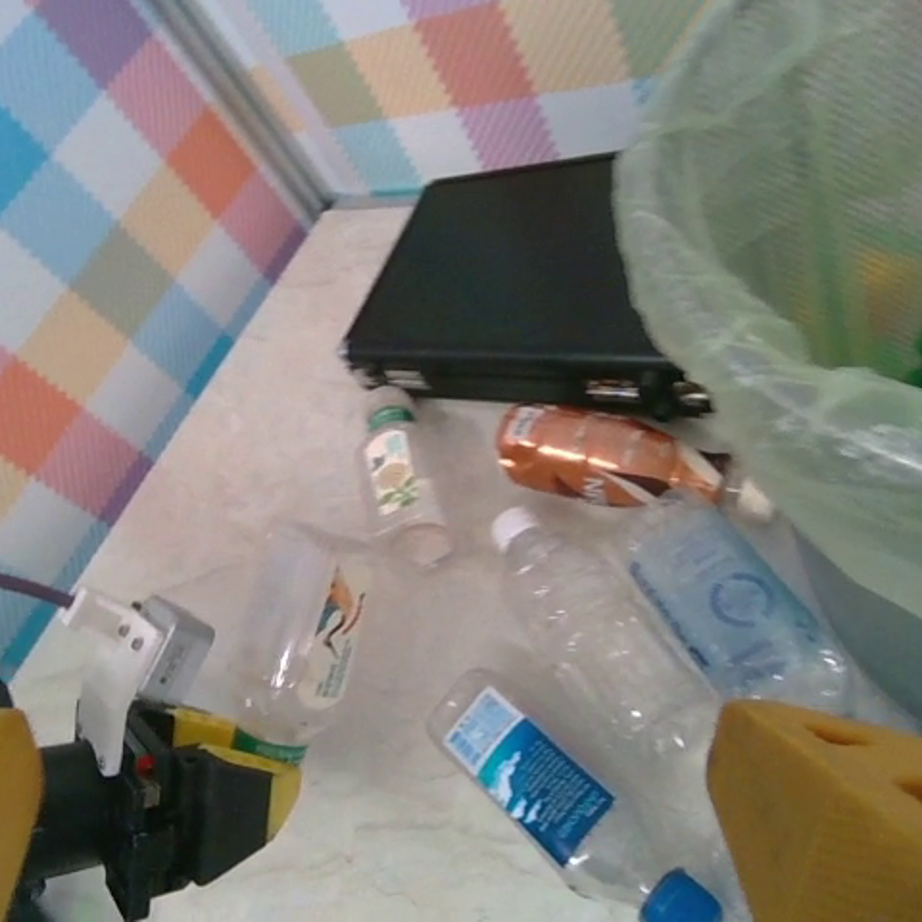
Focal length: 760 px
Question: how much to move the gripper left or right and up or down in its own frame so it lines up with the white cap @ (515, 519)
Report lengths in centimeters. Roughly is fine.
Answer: right by 9 centimeters, then down by 16 centimeters

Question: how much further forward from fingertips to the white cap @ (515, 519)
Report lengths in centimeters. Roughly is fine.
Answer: ~34 centimeters

